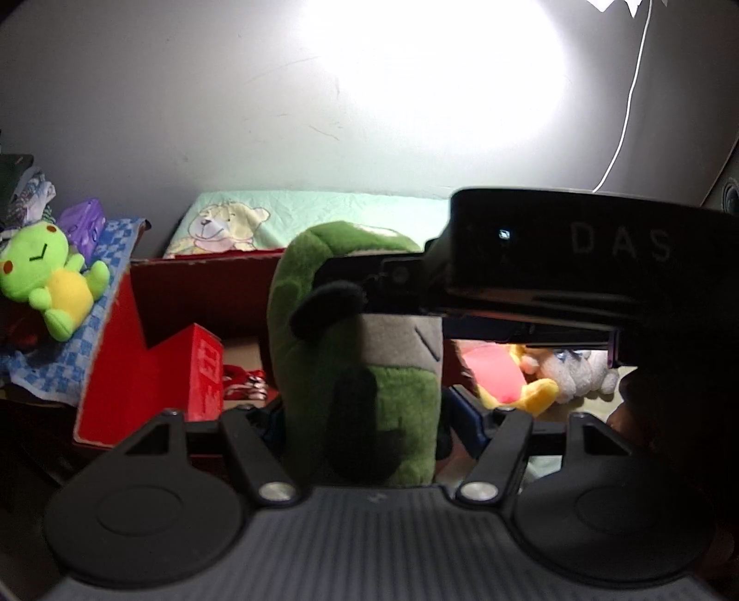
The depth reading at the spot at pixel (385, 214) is 652 mm.
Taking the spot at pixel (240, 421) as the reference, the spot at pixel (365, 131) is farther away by 518 mm.
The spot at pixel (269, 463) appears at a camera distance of 71 mm.
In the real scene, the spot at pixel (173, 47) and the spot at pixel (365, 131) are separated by 419 mm, point to point.
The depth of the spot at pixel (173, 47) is 396 mm.
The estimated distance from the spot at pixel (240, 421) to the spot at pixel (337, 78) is 624 mm.
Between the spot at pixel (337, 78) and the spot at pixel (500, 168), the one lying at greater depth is the spot at pixel (500, 168).
